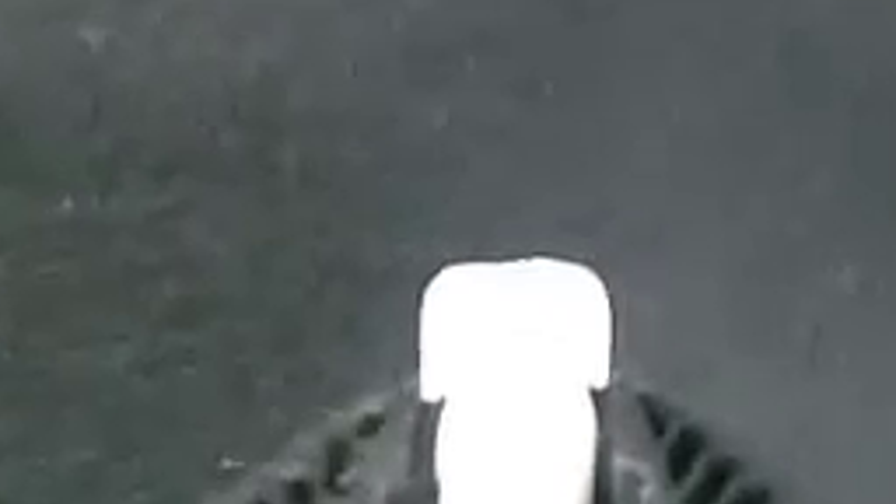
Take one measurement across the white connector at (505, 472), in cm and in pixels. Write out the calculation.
True span ≈ 1.2 cm
Edges: (435, 472), (593, 472)
Span in the image = 593 - 435 = 158 px
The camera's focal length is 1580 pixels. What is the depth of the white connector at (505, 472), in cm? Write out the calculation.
Depth = focal length · true span / span in the image = 1580 · 1.2 / 158 = 12.0 cm
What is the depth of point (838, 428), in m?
0.195
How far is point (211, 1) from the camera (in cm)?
19.3
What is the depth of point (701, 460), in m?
0.122
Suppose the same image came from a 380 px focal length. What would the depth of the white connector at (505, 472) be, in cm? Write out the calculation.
Depth = focal length · true span / span in the image = 380 · 1.2 / 158 = 2.9 cm
